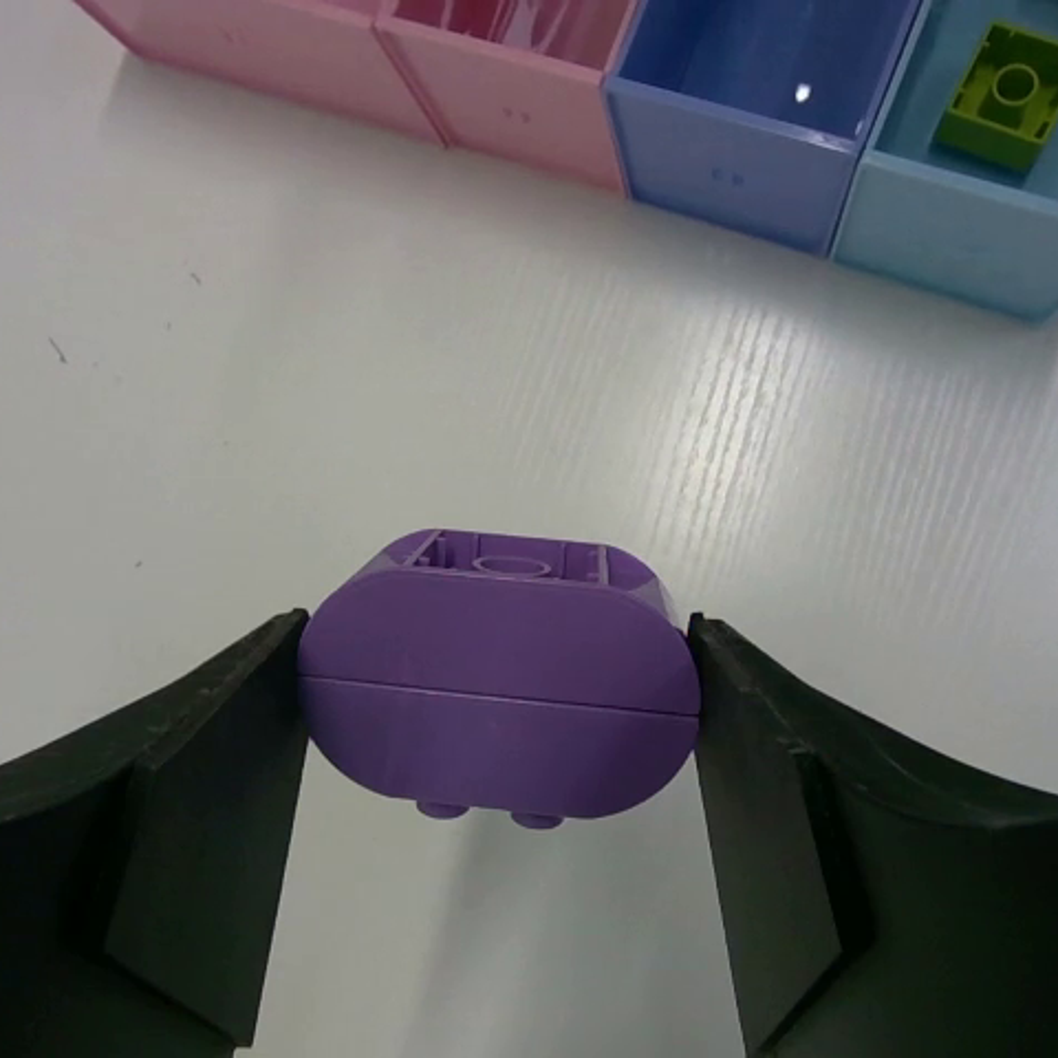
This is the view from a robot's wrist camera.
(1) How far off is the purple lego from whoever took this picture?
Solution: 13.0 cm.
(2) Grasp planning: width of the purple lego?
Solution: 6.1 cm.
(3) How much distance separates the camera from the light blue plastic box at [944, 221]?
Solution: 24.2 cm.
